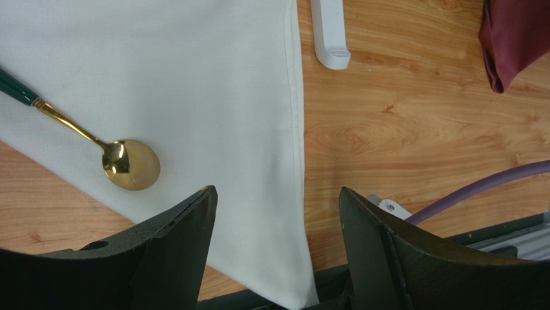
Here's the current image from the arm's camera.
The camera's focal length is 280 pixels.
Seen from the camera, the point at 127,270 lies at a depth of 2.5 inches.
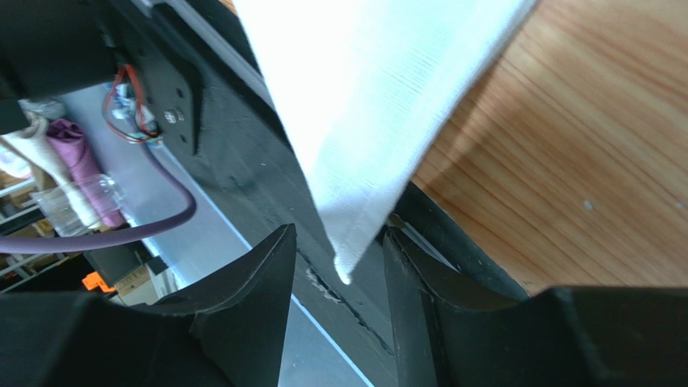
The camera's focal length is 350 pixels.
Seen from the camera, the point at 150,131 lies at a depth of 10.5 inches.
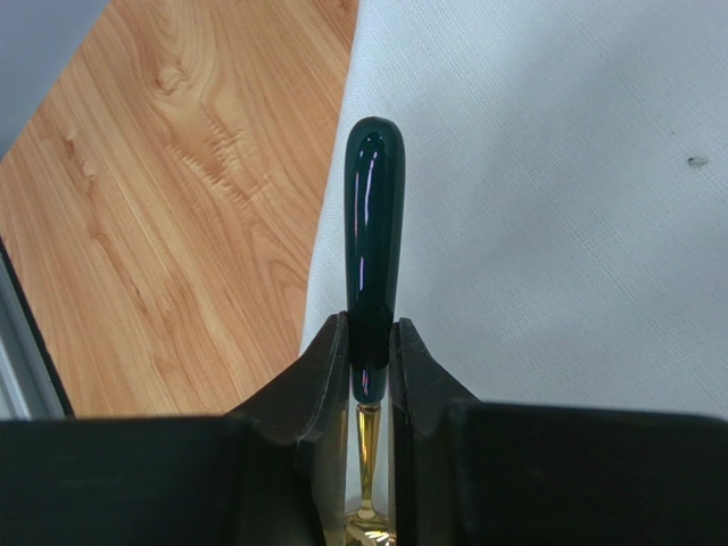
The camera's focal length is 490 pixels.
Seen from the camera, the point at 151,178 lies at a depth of 9.8 inches.
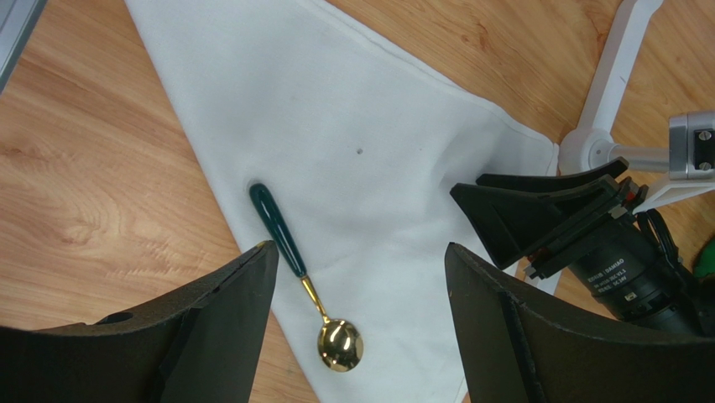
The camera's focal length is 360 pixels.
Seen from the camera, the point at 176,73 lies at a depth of 9.9 inches.
